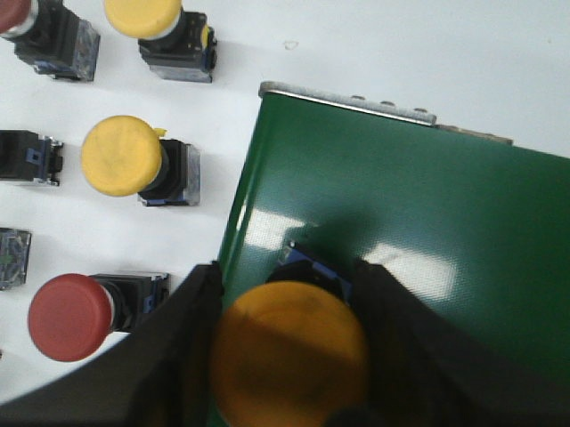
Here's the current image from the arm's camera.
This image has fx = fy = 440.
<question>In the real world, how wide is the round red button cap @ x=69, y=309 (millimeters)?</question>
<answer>37 millimeters</answer>
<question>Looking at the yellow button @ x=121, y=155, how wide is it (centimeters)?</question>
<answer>3.7 centimeters</answer>
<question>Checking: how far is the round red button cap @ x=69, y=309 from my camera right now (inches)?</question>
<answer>7.6 inches</answer>
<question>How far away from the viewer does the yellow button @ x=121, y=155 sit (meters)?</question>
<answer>0.199 meters</answer>
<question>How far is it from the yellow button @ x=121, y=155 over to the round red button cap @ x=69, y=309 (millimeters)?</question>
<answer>71 millimeters</answer>
